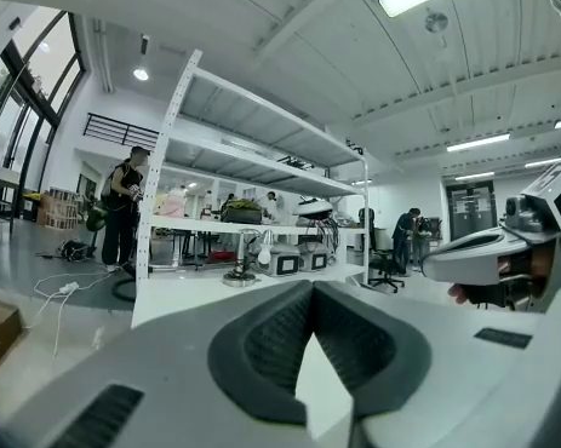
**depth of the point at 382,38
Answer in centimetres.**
Its depth is about 103.4 centimetres.

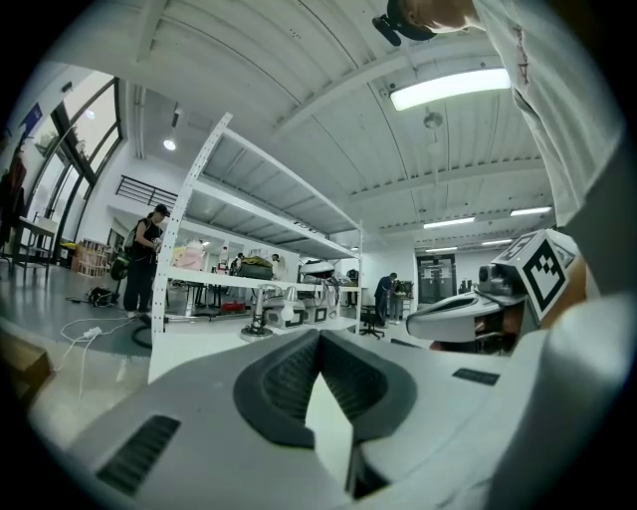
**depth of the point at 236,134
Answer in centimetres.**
Its depth is about 71.2 centimetres.

